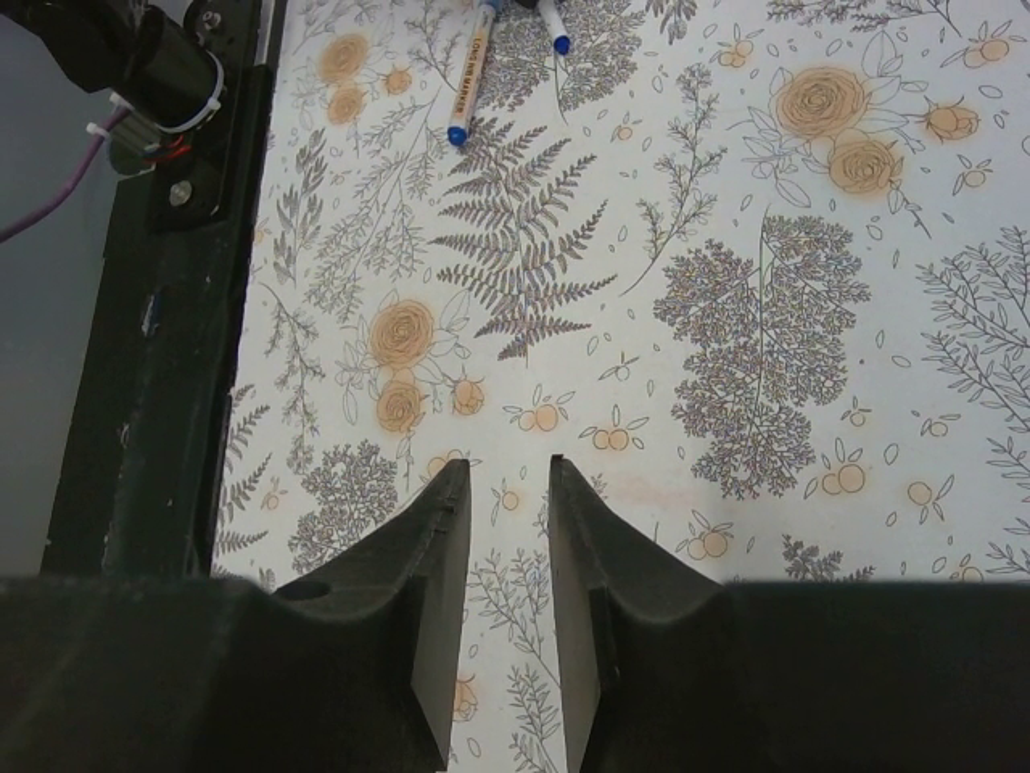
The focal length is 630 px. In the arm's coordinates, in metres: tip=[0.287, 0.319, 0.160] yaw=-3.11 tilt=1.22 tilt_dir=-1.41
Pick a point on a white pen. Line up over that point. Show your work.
White pen: at (462, 116)
Going straight down, the gripper lands at: (619, 535)
Gap right in the picture ~ -0.076 m
Gap up in the picture ~ 0.234 m
Picture right, in the arm's axes = (cos(yaw), sin(yaw)) = (cos(-3.11), sin(-3.11)) = (-1.000, -0.032)
Picture up, in the arm's axes = (-sin(yaw), cos(yaw)) = (0.032, -1.000)
Move = gap right * picture right + gap up * picture up = -0.076 * (-1.000, -0.032) + 0.234 * (0.032, -1.000) = (0.083, -0.232) m
New position = tip + move = (0.287, 0.319) + (0.083, -0.232) = (0.370, 0.087) m
Length of the move = sqrt(0.083**2 + (-0.232)**2) = 0.246 m
Already lined up (within 0.02 m)? 0.246 >= 0.02, so no
